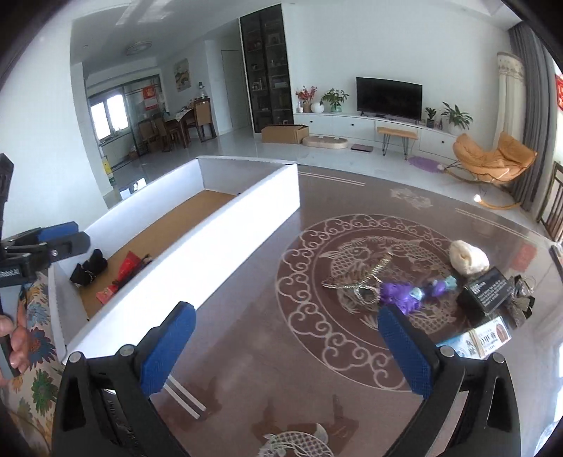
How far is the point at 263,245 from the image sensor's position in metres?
0.359

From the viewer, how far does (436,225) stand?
1.174 feet

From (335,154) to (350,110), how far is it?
34.37 inches

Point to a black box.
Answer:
(489,290)

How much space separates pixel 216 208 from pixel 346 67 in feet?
9.726

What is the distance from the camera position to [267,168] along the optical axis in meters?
0.427

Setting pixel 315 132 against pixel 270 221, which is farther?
pixel 315 132

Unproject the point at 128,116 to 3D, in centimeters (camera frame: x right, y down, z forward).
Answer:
(-383.9, -306.9, 359.8)

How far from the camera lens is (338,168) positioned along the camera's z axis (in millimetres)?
1976

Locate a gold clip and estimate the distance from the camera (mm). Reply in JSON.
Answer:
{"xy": [376, 271], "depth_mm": 290}

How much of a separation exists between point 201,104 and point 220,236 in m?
4.458

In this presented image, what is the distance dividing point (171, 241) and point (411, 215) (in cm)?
48.8

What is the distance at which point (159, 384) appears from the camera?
0.061m

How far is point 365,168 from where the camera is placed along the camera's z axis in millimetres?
1932

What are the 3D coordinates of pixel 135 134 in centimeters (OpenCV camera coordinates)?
(-374.4, -268.7, 395.6)

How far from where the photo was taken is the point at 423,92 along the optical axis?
70.44 inches

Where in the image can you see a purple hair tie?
(401,294)

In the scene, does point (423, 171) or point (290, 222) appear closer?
point (290, 222)

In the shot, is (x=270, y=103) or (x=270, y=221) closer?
(x=270, y=221)

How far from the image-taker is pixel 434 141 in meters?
1.959
